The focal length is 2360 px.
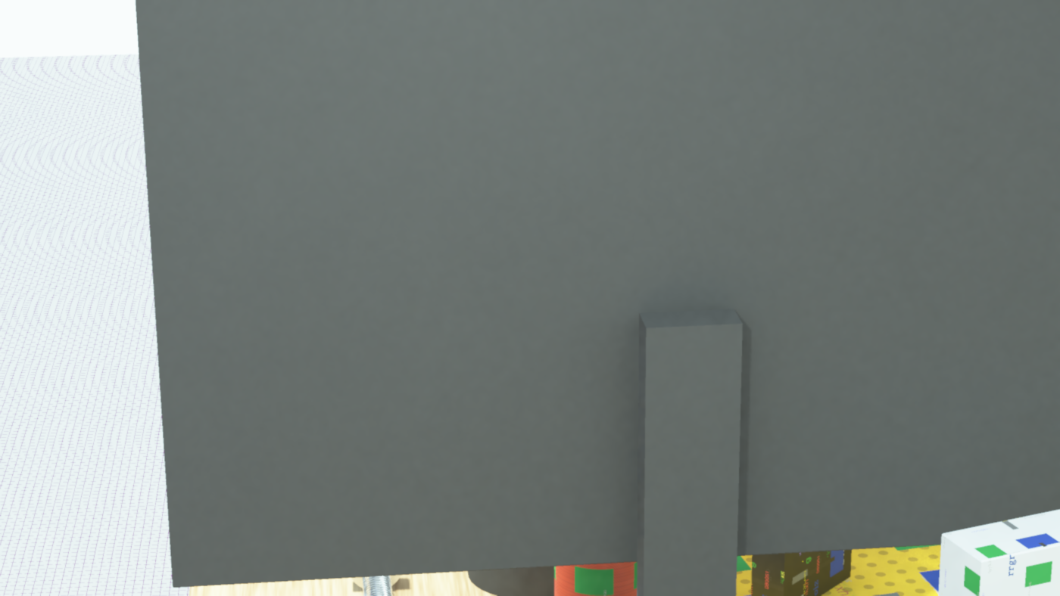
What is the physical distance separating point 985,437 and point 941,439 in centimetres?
2.7

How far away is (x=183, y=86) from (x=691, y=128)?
0.922 feet

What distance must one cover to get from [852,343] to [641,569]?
181mm

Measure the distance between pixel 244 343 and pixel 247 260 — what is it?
0.049m

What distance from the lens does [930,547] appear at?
1.702 m

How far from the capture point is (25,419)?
148.25 inches

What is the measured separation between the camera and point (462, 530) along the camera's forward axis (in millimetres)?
1385

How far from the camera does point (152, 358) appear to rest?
4.021 metres

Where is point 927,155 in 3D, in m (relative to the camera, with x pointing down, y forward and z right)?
(-0.081, 1.340, 0.226)

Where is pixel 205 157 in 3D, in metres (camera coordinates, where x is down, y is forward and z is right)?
(-0.077, 1.294, -0.177)

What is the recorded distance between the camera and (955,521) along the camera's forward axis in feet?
4.657

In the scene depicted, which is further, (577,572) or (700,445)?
(577,572)

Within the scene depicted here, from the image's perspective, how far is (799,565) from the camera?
159.8 cm

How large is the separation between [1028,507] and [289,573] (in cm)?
44.3

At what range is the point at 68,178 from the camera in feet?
16.541

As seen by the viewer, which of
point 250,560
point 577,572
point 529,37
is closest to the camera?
point 529,37

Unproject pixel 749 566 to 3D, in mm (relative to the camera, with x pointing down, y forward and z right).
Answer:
(191, 1675, 155)

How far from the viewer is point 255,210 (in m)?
1.307

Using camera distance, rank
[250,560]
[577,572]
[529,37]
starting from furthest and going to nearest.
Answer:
[577,572]
[250,560]
[529,37]

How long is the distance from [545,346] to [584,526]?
0.117 m

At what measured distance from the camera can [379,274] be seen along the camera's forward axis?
4.354 ft

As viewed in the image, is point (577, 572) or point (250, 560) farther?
point (577, 572)
